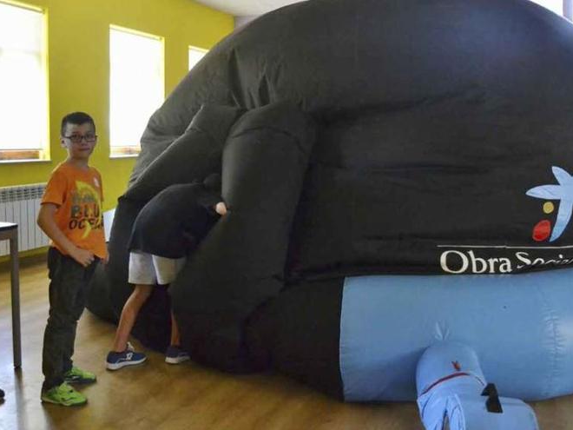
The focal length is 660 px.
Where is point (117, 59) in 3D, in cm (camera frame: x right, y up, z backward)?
(-178, 164, -687)

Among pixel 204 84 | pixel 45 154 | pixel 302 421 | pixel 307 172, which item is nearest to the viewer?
pixel 302 421

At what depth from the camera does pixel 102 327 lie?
3.83 meters

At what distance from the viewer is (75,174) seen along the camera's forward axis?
2.60 m

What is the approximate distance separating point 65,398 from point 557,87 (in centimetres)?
264

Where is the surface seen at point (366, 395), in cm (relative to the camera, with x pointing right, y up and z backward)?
(34, -77, -283)

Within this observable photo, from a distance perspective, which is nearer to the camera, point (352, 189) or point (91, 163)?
point (352, 189)

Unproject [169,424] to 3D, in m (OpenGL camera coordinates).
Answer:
(-0.47, -0.83, -2.61)

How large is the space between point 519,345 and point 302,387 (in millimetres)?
959

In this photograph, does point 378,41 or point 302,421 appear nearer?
point 302,421

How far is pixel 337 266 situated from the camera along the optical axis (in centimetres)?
301

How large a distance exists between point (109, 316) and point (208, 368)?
3.16ft

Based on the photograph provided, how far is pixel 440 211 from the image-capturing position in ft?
9.91

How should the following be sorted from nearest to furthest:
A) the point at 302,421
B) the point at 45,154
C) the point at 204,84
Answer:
the point at 302,421
the point at 204,84
the point at 45,154

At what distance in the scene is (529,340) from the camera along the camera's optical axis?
2.79 meters

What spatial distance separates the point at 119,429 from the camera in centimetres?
254

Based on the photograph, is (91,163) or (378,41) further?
(91,163)

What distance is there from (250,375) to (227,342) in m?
0.23

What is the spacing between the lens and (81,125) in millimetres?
2613

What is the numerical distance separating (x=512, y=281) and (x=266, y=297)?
1.08 metres

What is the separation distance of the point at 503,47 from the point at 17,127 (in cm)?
400

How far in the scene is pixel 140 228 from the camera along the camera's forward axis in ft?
10.2

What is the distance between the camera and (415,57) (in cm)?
320
